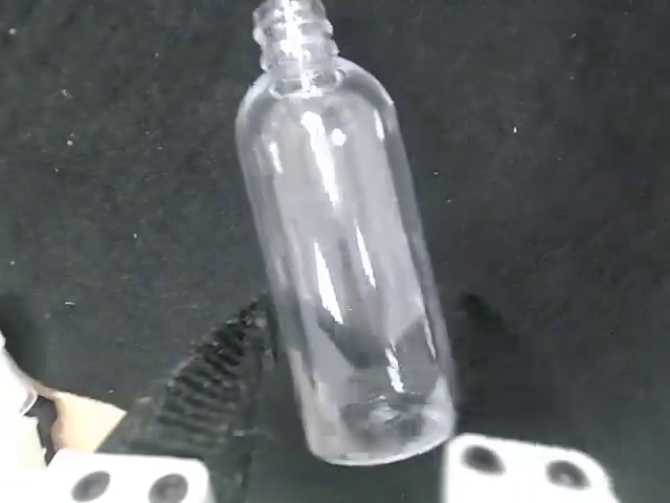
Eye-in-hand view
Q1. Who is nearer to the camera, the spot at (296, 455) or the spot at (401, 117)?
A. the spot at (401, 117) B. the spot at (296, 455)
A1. A.

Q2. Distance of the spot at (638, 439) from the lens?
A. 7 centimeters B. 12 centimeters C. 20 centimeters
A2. C.

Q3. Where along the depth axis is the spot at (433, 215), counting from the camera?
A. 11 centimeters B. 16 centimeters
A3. B.

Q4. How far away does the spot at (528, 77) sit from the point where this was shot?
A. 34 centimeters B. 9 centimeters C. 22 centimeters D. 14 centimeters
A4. D.

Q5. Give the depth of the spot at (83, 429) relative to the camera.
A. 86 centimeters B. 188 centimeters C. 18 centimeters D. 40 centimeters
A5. C.

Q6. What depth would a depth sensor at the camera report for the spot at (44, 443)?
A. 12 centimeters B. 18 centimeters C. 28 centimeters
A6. B.

